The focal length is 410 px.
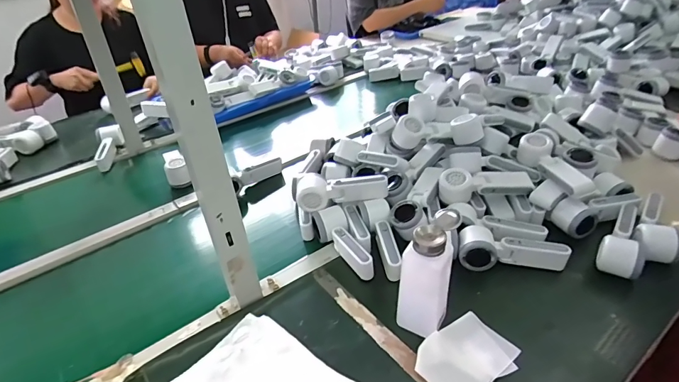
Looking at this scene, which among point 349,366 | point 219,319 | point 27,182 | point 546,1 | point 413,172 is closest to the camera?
point 349,366

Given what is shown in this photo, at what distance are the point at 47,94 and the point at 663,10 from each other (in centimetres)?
200.1

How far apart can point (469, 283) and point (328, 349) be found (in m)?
0.243

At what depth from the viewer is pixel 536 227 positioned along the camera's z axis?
2.270ft

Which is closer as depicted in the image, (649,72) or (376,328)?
(376,328)

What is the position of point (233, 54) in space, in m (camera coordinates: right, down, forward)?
(-0.407, -0.525, 1.567)

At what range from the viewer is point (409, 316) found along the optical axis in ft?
1.841

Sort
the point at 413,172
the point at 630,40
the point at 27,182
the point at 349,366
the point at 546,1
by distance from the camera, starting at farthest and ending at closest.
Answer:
the point at 546,1
the point at 630,40
the point at 27,182
the point at 413,172
the point at 349,366

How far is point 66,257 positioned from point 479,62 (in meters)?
1.310

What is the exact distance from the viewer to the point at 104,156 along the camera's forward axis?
1.041 metres

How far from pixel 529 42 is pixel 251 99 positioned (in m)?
0.945

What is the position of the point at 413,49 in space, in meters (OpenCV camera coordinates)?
(0.277, -0.529, 1.526)

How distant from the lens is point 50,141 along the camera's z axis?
3.892 feet

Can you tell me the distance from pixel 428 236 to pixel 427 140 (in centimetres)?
38.5

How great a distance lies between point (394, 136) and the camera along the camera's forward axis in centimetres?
83.8

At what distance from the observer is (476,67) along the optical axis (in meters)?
1.400

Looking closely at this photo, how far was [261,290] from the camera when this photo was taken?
25.01 inches

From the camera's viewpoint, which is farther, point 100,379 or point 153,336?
point 153,336

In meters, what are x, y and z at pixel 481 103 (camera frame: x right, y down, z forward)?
(0.317, -0.195, 0.908)

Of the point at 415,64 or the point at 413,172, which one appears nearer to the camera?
the point at 413,172

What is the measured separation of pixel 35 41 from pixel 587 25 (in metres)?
1.829

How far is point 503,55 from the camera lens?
4.614ft

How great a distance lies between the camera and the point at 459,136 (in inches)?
32.23
